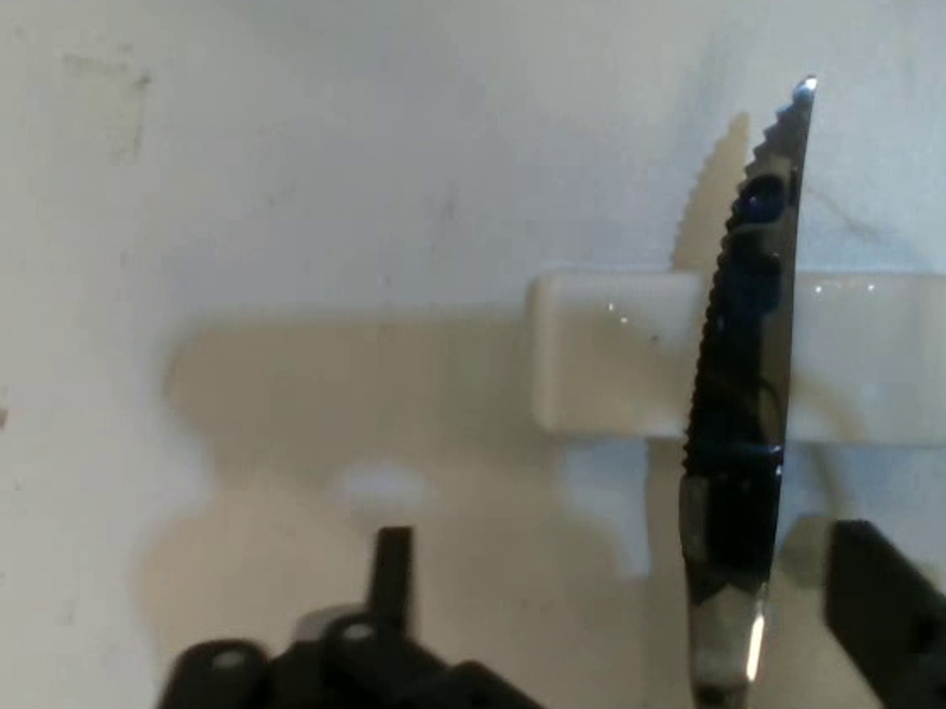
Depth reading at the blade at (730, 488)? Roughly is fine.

The distance from the camera to the blade at (730, 488) is 188 mm.

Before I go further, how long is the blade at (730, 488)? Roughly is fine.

The actual length of the blade at (730, 488) is close to 112 mm.

